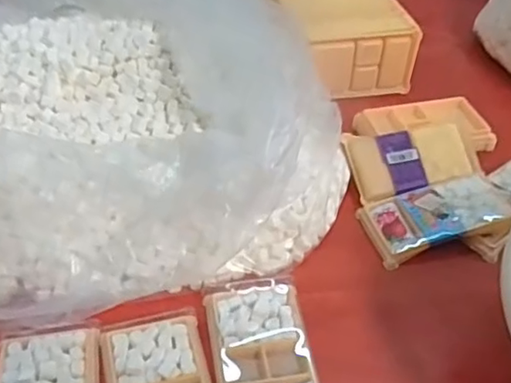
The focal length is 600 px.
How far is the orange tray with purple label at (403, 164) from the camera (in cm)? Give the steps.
Endpoints: (350, 170), (464, 137)
Actual size ≈ 12.4 cm
Size in pixels = sqrt((464 - 350)^2 + (170 - 137)^2) = 119 px
Depth = focal length * actual size / size in pixels = 600 * 12.4 / 119 = 62.5 cm
